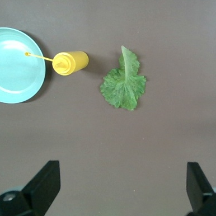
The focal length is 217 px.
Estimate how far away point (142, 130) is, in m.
0.621
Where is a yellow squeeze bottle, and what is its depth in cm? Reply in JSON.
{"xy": [70, 62], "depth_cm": 44.2}
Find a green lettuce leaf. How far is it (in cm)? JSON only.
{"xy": [124, 83], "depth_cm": 57.8}
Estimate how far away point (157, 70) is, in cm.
59.0
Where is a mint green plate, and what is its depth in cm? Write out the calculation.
Location: (4, 68)
Edges: (7, 27), (7, 103)
Apparent size = 103 - 27 = 76 px
Real size ≈ 19.9 cm
Distance from the camera = focal length × real size / apparent size = 217 × 19.9 / 76 = 56.8 cm
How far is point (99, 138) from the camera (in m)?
0.625
